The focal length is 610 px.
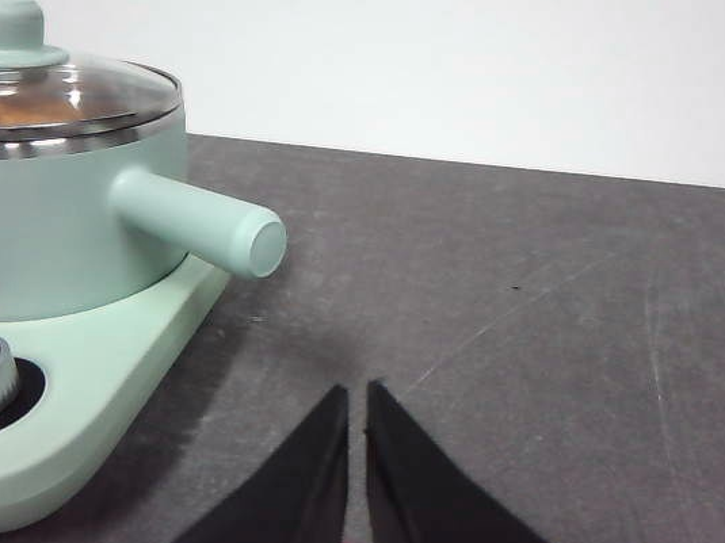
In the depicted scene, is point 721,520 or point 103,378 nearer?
point 103,378

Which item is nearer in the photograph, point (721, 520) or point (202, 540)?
point (202, 540)

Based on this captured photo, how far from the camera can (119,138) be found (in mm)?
277

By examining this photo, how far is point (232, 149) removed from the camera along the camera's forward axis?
2.305ft

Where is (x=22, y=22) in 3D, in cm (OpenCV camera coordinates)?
(-16.1, -11.8, 28.7)

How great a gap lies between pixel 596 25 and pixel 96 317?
1.894 ft

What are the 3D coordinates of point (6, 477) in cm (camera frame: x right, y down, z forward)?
(-12.3, 7.1, 21.3)

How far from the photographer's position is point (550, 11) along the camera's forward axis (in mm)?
637

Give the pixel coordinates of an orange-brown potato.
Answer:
(19,109)

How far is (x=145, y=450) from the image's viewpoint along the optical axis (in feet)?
0.97

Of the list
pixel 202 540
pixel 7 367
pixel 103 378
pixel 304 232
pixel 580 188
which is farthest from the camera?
pixel 580 188

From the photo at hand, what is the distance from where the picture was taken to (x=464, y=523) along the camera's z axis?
0.07 m

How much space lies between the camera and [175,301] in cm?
31.3

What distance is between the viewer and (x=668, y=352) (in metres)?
0.40

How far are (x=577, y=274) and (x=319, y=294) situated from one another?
0.21 metres

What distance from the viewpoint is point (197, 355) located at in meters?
0.36

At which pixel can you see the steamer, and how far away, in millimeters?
(19, 240), 270 millimeters

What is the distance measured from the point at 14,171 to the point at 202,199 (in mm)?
78

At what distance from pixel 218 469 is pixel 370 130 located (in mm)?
511

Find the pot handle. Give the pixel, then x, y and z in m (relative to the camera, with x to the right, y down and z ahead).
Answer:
(198, 222), at (-0.069, -0.021, 0.258)
